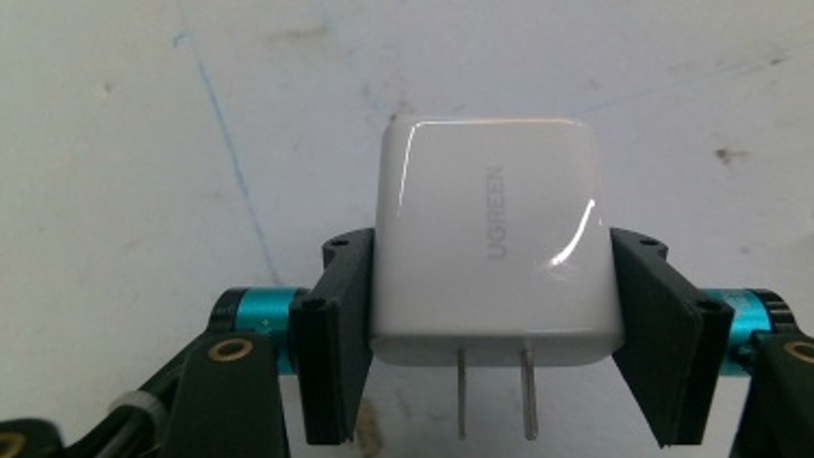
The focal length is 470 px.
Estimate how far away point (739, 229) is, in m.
0.165
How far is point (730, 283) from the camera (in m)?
0.154
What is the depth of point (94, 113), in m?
0.163
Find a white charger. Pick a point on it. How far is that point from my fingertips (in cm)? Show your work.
Where the fingertips would meet: pixel (487, 291), depth ≈ 11.4 cm
White charger: pixel (495, 298), depth ≈ 8.9 cm
Ahead = object depth - fingertip depth = 8.9 - 11.4 = -2.5 cm
Right of the fingertips ≈ 0.0 cm
Down from the fingertips ≈ 0.0 cm
Straight-line distance = sqrt(ahead^2 + right^2 + down^2) = sqrt((-2.5)^2 + 0.0^2 + 0.0^2) = 2.5 cm
